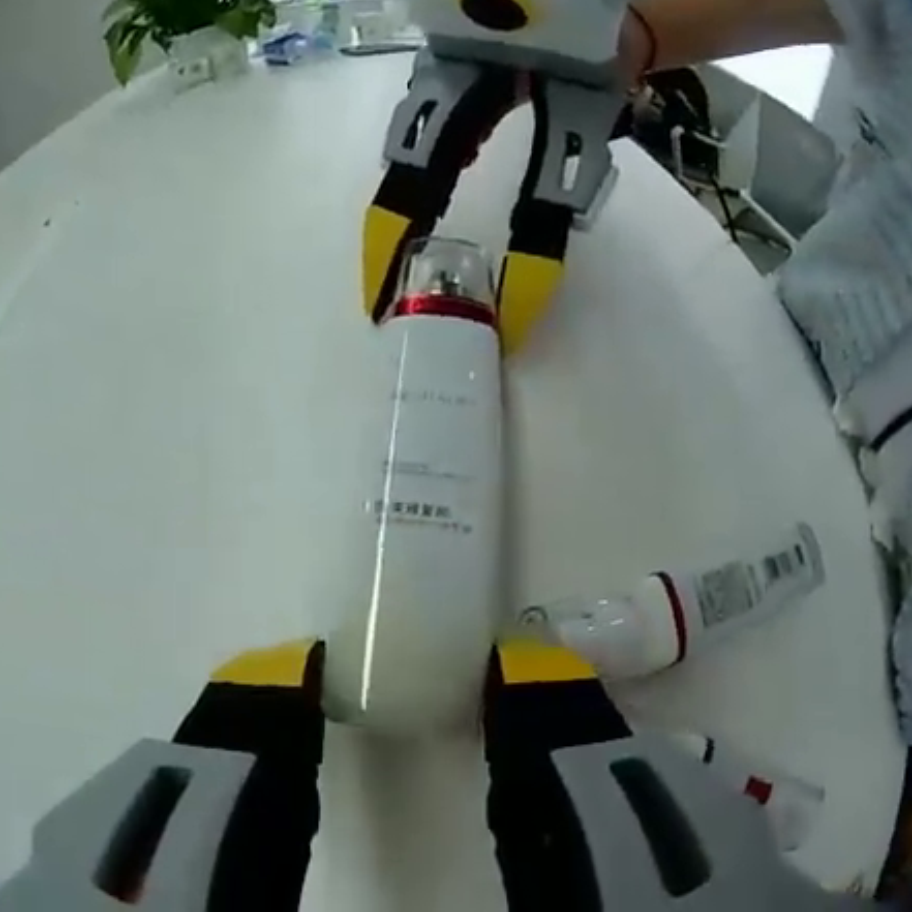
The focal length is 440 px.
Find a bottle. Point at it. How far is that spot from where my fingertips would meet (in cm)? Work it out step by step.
Where the fingertips would meet: at (385, 610), depth ≈ 12.4 cm
Bottle: at (412, 637), depth ≈ 8.9 cm
Forward = object depth - fingertip depth = 8.9 - 12.4 = -3.5 cm
Right of the fingertips ≈ 0.7 cm
Down from the fingertips ≈ -0.7 cm
Straight-line distance = √(forward² + right² + down²) = √((-3.5)² + 0.7² + (-0.7)²) = 3.6 cm
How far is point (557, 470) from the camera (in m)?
0.153
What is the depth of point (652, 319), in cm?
19.6
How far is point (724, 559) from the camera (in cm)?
13.1
